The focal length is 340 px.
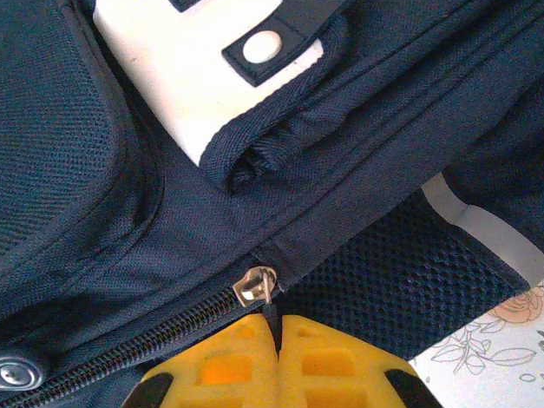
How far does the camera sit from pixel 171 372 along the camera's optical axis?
6.3 centimetres

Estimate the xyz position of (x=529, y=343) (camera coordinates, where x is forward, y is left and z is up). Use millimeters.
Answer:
(174, -135, -73)

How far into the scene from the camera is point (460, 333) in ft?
0.61

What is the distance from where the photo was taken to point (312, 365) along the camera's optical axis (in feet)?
0.23

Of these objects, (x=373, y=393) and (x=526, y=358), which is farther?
(x=526, y=358)

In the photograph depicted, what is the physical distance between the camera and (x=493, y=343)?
7.08 inches

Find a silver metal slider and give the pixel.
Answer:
[257, 285]

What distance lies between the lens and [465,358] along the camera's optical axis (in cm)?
18.3

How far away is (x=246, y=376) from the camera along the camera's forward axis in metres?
0.07

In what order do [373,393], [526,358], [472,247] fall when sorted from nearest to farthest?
[373,393]
[472,247]
[526,358]

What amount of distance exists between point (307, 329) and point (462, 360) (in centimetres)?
15.2

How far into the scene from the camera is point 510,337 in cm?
17.7

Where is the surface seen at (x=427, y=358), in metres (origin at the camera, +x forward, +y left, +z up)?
(0.190, -0.088, -0.088)

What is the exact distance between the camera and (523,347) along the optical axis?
0.573 feet

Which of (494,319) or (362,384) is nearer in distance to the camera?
(362,384)

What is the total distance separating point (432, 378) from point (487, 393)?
0.087 ft

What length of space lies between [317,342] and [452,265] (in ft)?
0.22
